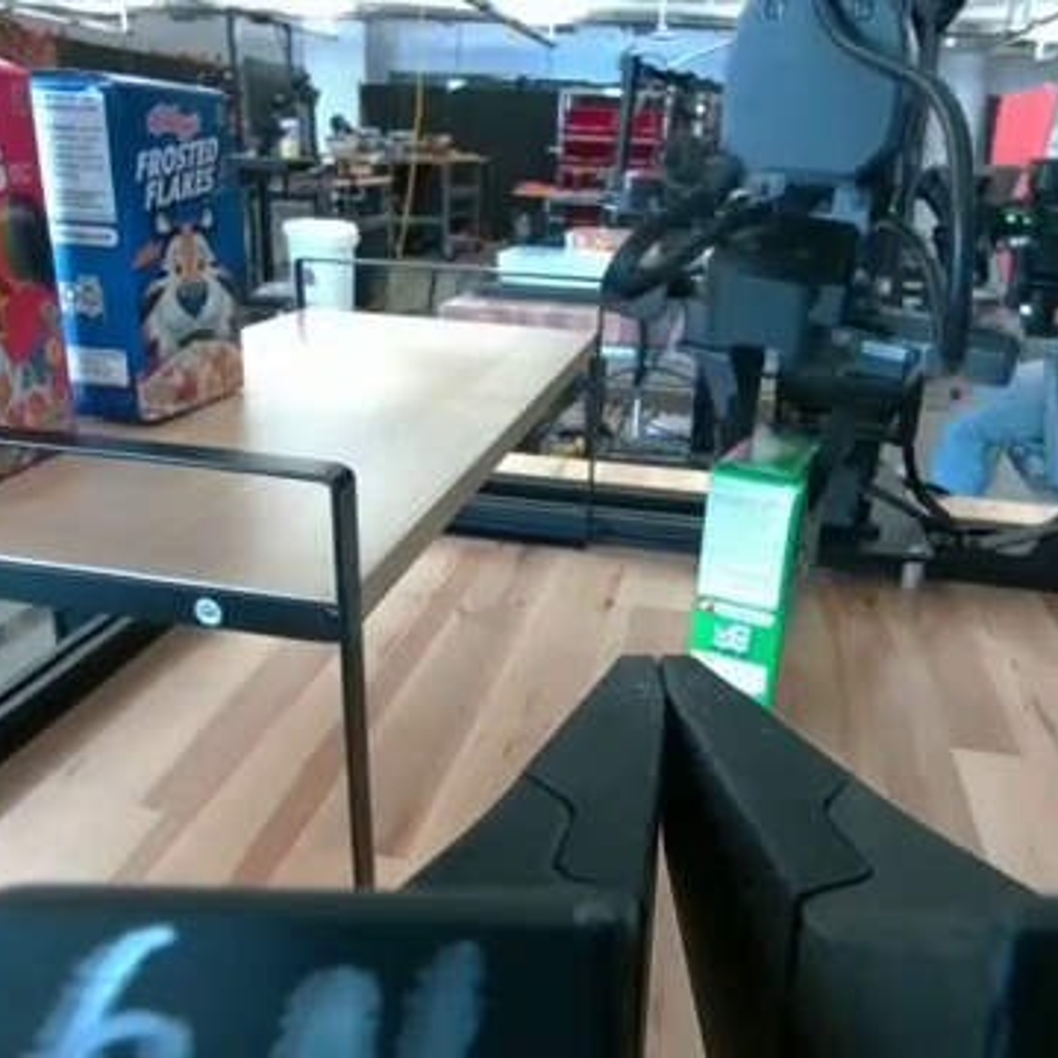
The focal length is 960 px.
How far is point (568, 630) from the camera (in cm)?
54.4
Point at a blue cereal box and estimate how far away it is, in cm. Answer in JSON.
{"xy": [133, 133], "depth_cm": 32.5}
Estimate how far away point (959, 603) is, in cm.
60.1
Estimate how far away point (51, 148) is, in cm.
32.1
